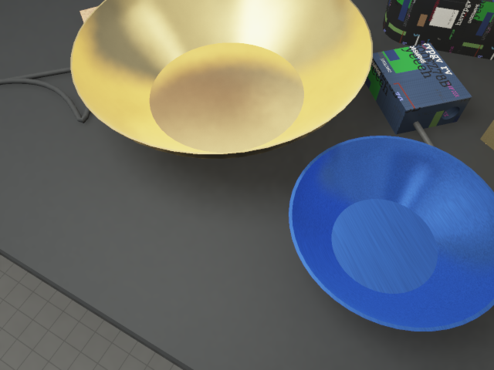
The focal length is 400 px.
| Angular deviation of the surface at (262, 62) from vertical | 90° |
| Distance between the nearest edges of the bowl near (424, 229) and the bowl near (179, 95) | 17 mm |
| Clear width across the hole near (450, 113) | 16 mm |
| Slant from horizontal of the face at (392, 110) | 90° |
